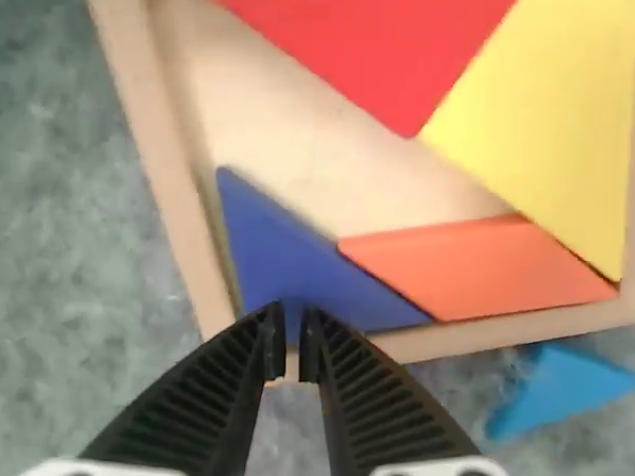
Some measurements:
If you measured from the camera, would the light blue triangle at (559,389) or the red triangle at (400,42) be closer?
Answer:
the red triangle
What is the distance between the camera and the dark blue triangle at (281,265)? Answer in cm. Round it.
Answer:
~13 cm
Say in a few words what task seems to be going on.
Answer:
Assembling a tangram puzzle
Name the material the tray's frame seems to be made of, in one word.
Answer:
Wood
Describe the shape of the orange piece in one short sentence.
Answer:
The orange piece is a parallelogram.
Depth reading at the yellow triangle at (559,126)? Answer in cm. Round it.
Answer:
~11 cm
